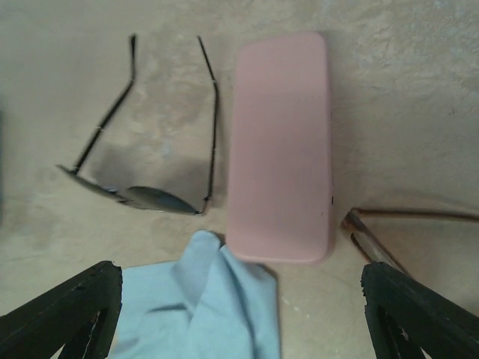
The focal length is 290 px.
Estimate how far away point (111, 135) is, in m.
0.292
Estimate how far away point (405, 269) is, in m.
0.184
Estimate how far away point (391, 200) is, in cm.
19.5
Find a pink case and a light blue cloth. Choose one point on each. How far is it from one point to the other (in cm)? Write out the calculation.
Pink case: at (280, 187), depth ≈ 19.5 cm
Light blue cloth: at (203, 306), depth ≈ 21.2 cm
Gap in the image plane ≈ 10.2 cm
Depth gap = 21.2 − 19.5 = 1.7 cm
Total distance = √(gap in the image plane² + depth gap²) = √(10.2² + 1.7²) = 10.3 cm
